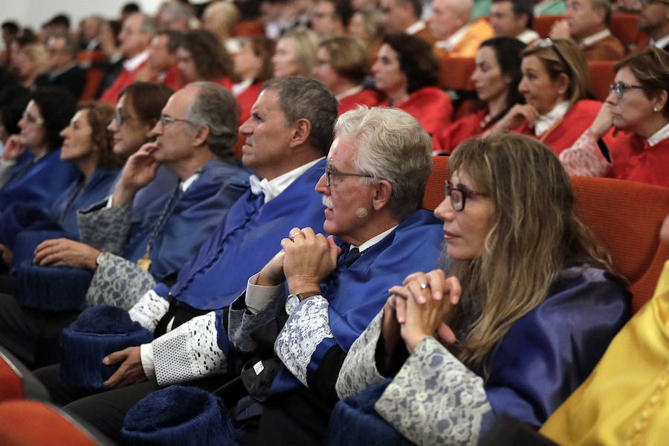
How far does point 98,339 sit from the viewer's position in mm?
2125

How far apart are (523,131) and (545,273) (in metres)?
1.88

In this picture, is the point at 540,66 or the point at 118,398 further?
the point at 540,66

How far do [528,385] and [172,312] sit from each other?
4.31ft

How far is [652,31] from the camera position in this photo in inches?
146

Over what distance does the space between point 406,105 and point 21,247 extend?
1910 millimetres

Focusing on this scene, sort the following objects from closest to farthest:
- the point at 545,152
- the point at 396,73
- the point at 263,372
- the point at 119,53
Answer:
1. the point at 545,152
2. the point at 263,372
3. the point at 396,73
4. the point at 119,53

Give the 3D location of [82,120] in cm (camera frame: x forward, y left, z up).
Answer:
(348, 110, 45)

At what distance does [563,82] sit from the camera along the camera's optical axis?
313 centimetres

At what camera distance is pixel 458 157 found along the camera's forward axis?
5.12 ft

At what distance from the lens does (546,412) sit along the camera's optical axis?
4.44ft

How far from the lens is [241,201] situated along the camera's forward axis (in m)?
2.54

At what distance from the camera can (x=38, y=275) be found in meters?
2.60

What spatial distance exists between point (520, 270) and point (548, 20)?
154 inches

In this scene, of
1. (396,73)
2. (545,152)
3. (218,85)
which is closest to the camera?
(545,152)

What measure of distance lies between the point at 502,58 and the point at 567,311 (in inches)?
90.8

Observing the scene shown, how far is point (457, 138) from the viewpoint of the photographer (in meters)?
3.66

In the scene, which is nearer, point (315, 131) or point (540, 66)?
point (315, 131)

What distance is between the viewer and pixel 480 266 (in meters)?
1.53

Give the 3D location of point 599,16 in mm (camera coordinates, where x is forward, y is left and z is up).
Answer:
(4277, -1413, 1100)

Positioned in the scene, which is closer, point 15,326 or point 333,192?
point 333,192

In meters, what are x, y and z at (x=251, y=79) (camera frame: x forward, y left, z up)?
(5.14, 0.53, 0.92)

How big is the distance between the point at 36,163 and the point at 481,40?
9.09 ft
